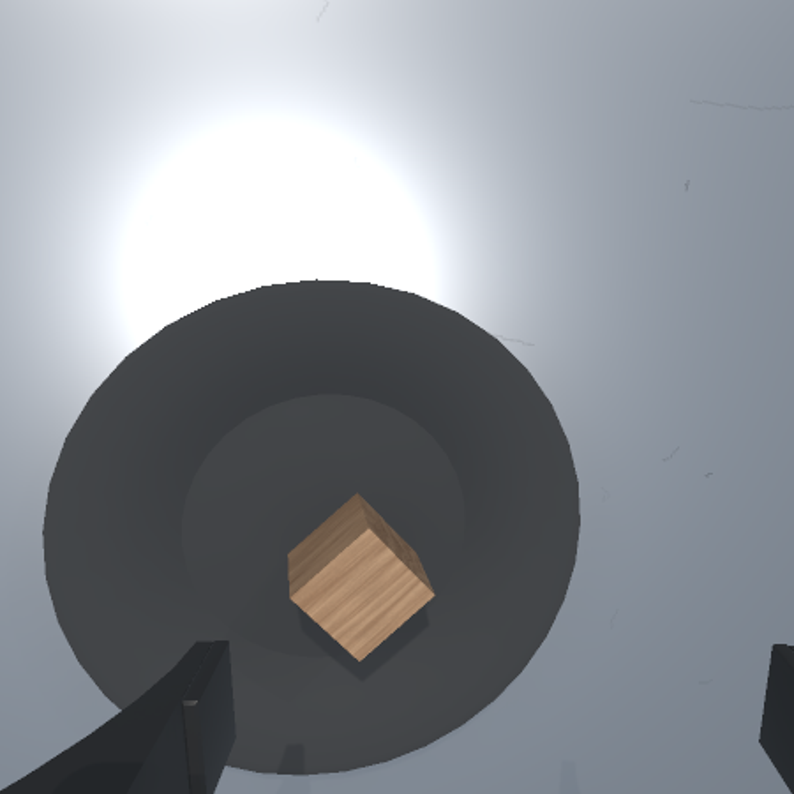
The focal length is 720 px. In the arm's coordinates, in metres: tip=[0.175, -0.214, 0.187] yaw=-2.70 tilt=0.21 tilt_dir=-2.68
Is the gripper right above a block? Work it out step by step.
Block: pixel (357, 577)
Where the gripper would land: (386, 461)
Offset right in the picture ≈ -0.012 m
Offset up in the picture ≈ -0.024 m
Picture right, in the arm's axes = (cos(yaw), sin(yaw)) = (cos(-2.70), sin(-2.70)) = (-0.904, -0.427)
Picture up, in the arm's axes = (-sin(yaw), cos(yaw)) = (0.427, -0.904)
Move = offset right × picture right + offset up × picture up = -0.012 × (-0.904, -0.427) + (-0.024) × (0.427, -0.904) = (0.001, 0.027) m
Goal = tip + move = (0.175, -0.214) + (0.001, 0.027) = (0.176, -0.187) m
Length of the move = √(0.001² + 0.027²) = 0.027 m
Lined up (within 0.02 m)? 0.027 ≥ 0.02, so no
